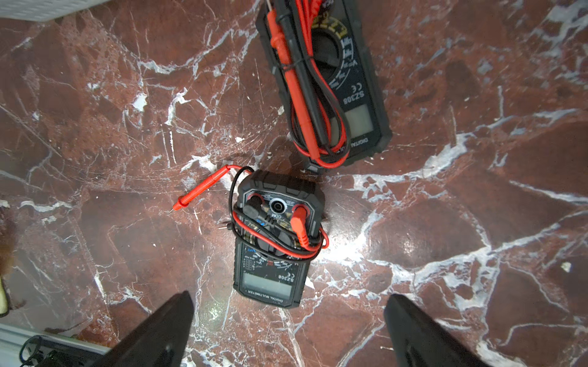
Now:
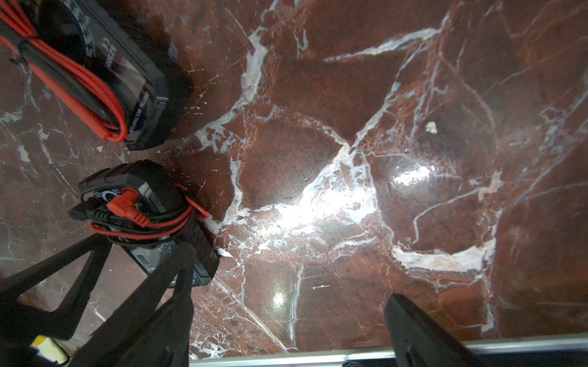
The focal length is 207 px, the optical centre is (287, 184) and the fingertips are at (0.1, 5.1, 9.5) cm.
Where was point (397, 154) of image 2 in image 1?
[528, 273]
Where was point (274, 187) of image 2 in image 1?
[400, 249]
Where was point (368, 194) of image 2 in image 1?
[484, 291]
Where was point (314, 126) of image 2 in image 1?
[470, 221]
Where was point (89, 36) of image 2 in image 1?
[344, 74]
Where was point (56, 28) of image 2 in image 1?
[319, 53]
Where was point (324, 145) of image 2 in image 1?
[469, 239]
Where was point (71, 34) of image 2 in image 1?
[328, 64]
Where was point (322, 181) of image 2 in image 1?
[449, 264]
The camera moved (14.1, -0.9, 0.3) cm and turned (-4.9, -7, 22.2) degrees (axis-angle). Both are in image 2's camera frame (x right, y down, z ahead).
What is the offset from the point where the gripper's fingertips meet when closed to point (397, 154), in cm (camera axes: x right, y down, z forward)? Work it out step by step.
Same point in image 1: (528, 273)
Lens distortion: small
With the camera's turn undone = (528, 273) rotated by (4.9, 7, -22.2) degrees = (609, 150)
Disparity in x = 609 - 397 = 212 px
Pixels from centre = 609 - 287 = 322 px
Depth = (focal length * move right - pixels from centre * move ahead) / disparity = (207 * 14.1 - 322 * 0.3) / 212 = (2918.7 - 96.6) / 212 = 2822.1 / 212 = 13.3 cm
Right of the camera ≈ 7.2 cm
Down from the camera ≈ -1.8 cm
From the fingertips = (right, down, depth) - fingertips = (7.2, -1.8, 13.3) - (0.1, 5.1, 9.5) = (7.1, -6.9, 3.8) cm
Between the fingers? no
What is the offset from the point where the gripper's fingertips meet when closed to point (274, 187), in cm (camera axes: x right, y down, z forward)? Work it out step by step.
Same point in image 1: (400, 249)
Lens distortion: small
With the camera's turn undone = (400, 249) rotated by (4.9, 7, -22.2) degrees = (447, 180)
Disparity in x = 447 - 274 = 173 px
Pixels from centre = 447 - 287 = 160 px
Depth = (focal length * move right - pixels from centre * move ahead) / disparity = (207 * 14.1 - 160 * 0.3) / 173 = (2918.7 - 48) / 173 = 2870.7 / 173 = 16.6 cm
Right of the camera = (x - centre x) * depth / focal length = (274 - 287) * 16.6 / 207 = -1.0 cm
Down from the camera = (y - centre y) * depth / focal length = (187 - 184) * 16.6 / 207 = 0.2 cm
From the fingertips = (right, down, depth) - fingertips = (-1.0, 0.2, 16.6) - (0.1, 5.1, 9.5) = (-1.1, -4.9, 7.1) cm
Between the fingers? no
